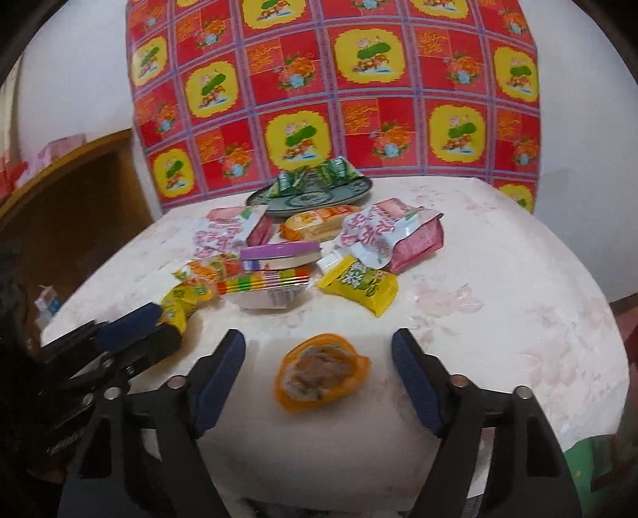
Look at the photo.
The surface at (240, 430) and the orange cake pack at (315, 227): which one is nearer to the camera?
The surface at (240, 430)
So how far away from us is the green plate at (319, 197) in this picture?
0.328 m
When you look at this photo, can you tell me which of the two, the orange round packet at (319, 373) or the purple tin at (279, 255), is positioned farther away from the camera that took it?
The purple tin
Which is more close to camera, the surface at (388, 283) or the surface at (345, 350)?
The surface at (345, 350)
Judging from the image, how far is the green plate at (319, 197) from the orange cake pack at (315, 227)?
0.130 m
Give the 3D distance separating the purple tin at (279, 255) and the orange round packet at (319, 373).
0.079 m
Of the surface at (288, 215) and the surface at (240, 91), which has the smaller depth?
The surface at (288, 215)
Which is the more distant of the surface at (320, 65) and the surface at (245, 316)?
The surface at (320, 65)
